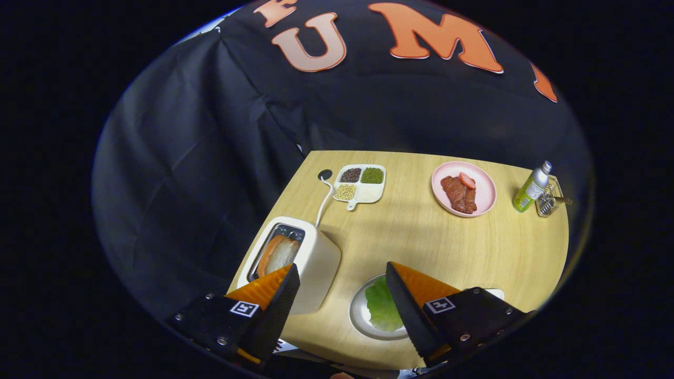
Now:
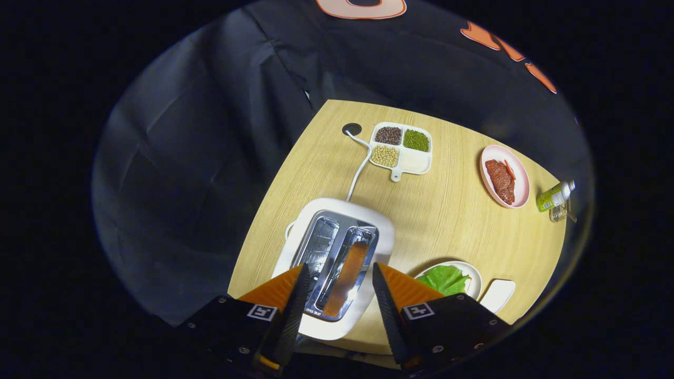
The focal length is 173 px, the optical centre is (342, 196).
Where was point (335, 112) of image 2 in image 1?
[315, 161]
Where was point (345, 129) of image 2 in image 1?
[320, 175]
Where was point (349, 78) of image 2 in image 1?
[329, 130]
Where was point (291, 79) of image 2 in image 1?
[284, 134]
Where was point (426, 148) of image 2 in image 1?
[380, 180]
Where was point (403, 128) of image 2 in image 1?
[363, 167]
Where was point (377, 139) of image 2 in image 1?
[341, 180]
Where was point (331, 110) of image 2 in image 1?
[312, 160]
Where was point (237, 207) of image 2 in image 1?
[244, 242]
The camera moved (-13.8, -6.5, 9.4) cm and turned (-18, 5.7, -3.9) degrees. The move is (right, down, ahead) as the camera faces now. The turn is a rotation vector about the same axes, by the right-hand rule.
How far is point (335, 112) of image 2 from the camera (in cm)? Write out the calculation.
Same point in image 1: (315, 161)
Lens distortion: too large to triangulate
Depth by eye ≈ 51.5 cm
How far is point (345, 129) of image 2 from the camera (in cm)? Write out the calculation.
Same point in image 1: (320, 175)
Lens distortion: too large to triangulate
Depth by eye ≈ 46.9 cm
